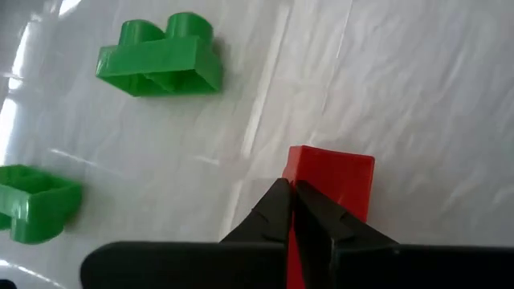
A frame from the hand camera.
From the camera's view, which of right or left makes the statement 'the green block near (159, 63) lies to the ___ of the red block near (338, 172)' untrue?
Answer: right
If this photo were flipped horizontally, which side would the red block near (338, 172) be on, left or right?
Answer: left
